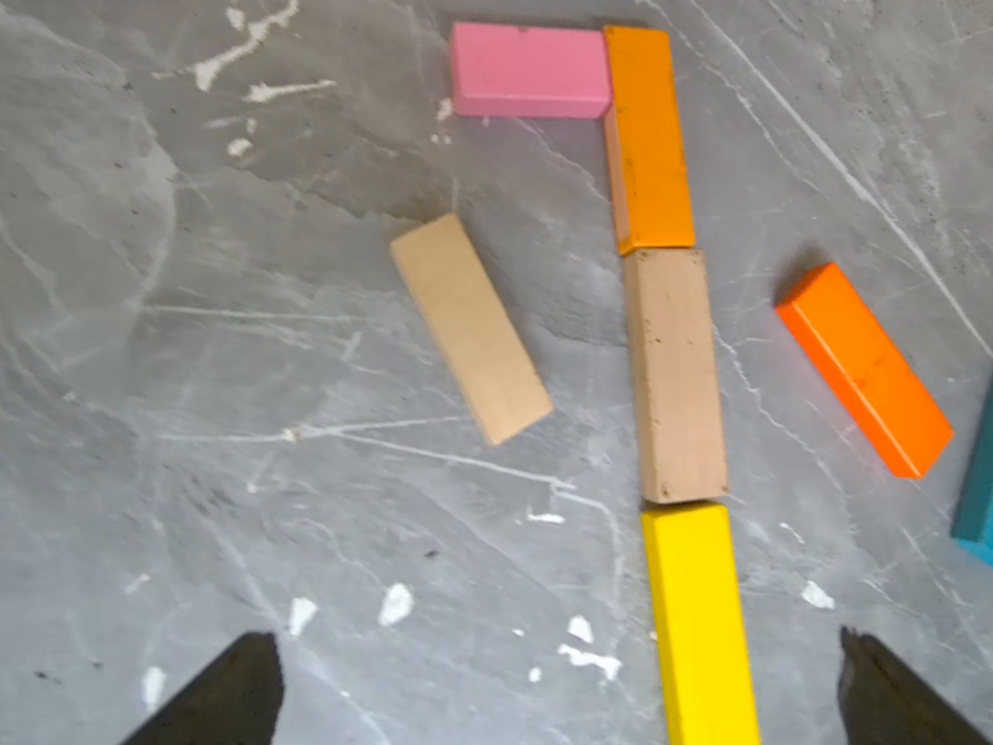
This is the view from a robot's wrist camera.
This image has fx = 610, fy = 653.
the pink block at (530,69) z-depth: 23.3 cm.
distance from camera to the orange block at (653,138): 24.4 cm.
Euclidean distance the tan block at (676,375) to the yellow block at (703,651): 9.1 cm.
